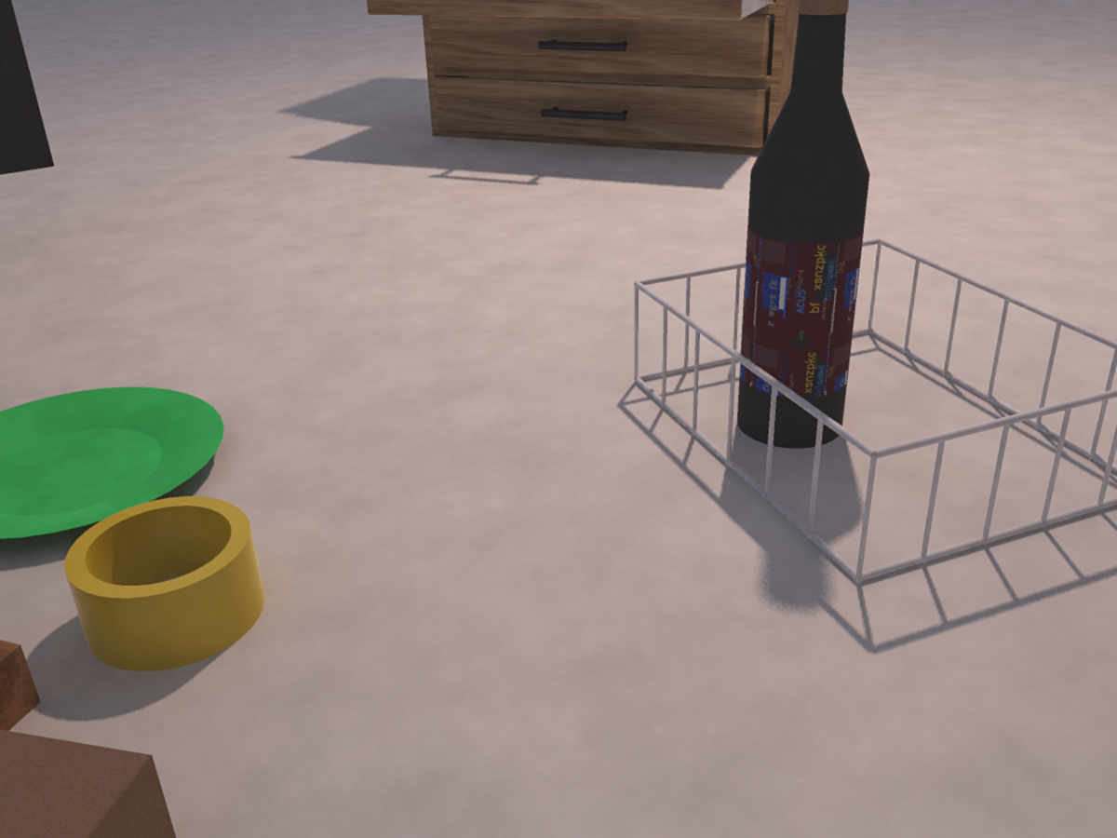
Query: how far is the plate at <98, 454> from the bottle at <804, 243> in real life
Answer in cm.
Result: 51.5cm.
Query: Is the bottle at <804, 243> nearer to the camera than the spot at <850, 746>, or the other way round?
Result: The spot at <850, 746>.
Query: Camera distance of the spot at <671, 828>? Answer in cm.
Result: 44.3cm.
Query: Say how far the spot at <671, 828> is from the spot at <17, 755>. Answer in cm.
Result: 27.0cm.
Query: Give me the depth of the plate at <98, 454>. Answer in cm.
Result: 74.4cm.
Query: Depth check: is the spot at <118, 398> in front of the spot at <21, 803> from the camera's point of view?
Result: No.
